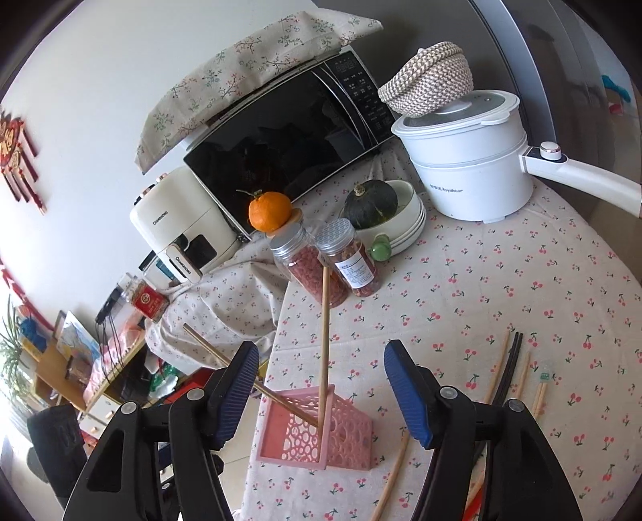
I'd like the distance from the camera to the holder at (349, 434). (Unit: cm) A rough figure will do. Number only.
=> 20
How far do you reckon the holder at (349, 434) is from the dark squash at (374, 203) in cm? A rough figure will do. Number only.
=> 33
I need the actual distance from point (511, 220) to point (207, 285), not the on-screen one. (Unit: cm) A rough figure will do. Number only.
=> 69
